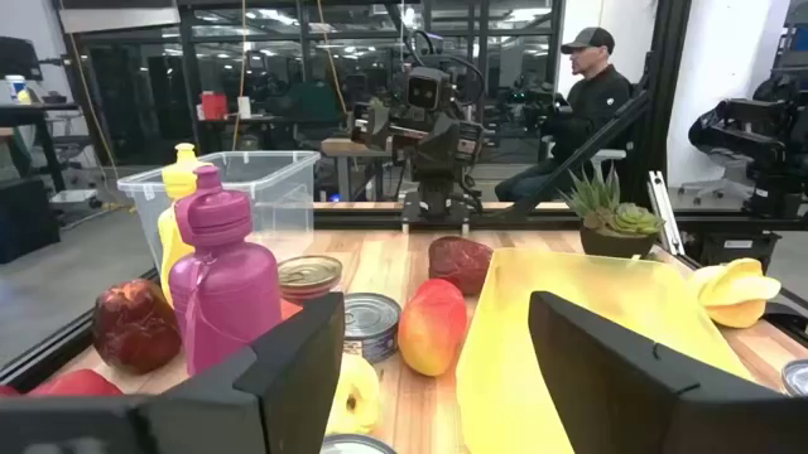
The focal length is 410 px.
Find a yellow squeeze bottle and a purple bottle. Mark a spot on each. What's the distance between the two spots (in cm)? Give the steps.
Yellow squeeze bottle: at (178, 172), depth: about 38.3 cm
Purple bottle: at (222, 278), depth: about 25.6 cm
Offset across the image: about 13.1 cm
Depth offset = 38.3 - 25.6 = 12.7 cm
Straight-line distance = sqrt(offset across the image^2 + depth offset^2) = sqrt(13.1^2 + 12.7^2) = 18.2 cm
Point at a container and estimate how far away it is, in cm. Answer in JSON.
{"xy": [284, 183], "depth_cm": 51.4}
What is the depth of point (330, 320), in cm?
8.5
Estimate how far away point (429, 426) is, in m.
0.31
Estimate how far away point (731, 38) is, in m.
3.41
